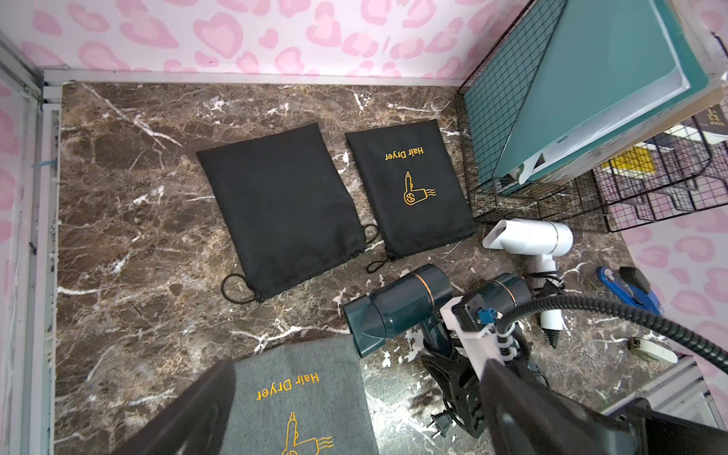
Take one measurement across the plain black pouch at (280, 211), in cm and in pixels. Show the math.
Physical size ≈ 23.8 cm
Edges: (262, 137), (298, 283)
Size in the image = sqrt((298 - 262)^2 + (283 - 137)^2) = 150 px
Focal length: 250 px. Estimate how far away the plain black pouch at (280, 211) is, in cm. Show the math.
Distance = focal length * physical size / size in the image = 250 * 23.8 / 150 = 39.7 cm
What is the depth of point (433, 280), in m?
0.376
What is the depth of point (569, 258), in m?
0.578
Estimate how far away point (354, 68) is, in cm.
55.2
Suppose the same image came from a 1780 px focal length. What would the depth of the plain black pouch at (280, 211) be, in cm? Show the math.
Distance = focal length * physical size / size in the image = 1780 * 23.8 / 150 = 282.4 cm
